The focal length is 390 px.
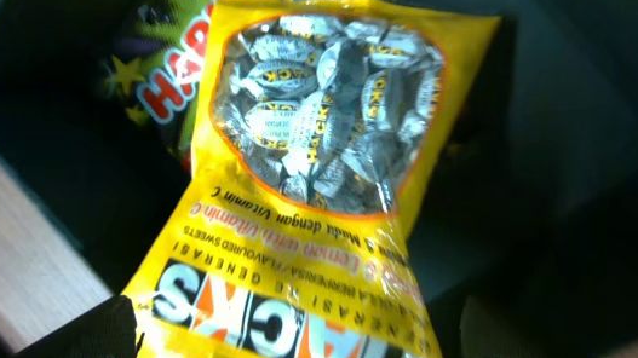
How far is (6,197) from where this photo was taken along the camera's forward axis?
0.236 metres

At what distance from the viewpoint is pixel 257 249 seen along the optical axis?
0.116 meters

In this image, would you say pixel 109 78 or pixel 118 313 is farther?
pixel 109 78

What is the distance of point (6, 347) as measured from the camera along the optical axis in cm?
26.6

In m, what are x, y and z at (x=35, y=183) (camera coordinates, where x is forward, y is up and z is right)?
(0.133, -0.002, -0.101)

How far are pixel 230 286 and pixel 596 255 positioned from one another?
12.4 centimetres

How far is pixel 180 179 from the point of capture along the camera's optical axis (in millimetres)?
191

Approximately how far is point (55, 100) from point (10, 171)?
0.158 ft

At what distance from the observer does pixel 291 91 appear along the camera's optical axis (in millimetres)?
135

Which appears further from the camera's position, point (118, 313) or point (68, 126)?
point (68, 126)

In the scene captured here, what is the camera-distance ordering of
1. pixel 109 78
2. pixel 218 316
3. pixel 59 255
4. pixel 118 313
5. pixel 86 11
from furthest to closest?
pixel 59 255 → pixel 109 78 → pixel 86 11 → pixel 218 316 → pixel 118 313

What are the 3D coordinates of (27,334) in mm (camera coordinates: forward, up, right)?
(259, -109, -204)

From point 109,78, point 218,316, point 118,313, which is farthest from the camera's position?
point 109,78

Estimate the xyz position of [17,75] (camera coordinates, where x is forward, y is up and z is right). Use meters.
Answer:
(0.147, 0.041, -0.120)

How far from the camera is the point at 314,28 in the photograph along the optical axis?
14.0cm

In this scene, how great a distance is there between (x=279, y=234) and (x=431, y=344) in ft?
0.174

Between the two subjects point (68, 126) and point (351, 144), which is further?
point (68, 126)

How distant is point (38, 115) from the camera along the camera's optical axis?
0.502ft

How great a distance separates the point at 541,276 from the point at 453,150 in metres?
0.059

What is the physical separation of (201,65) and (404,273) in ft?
0.424

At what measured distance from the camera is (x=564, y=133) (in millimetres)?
162

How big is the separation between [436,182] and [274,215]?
8.4 cm

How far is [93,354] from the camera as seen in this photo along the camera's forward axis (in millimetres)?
76
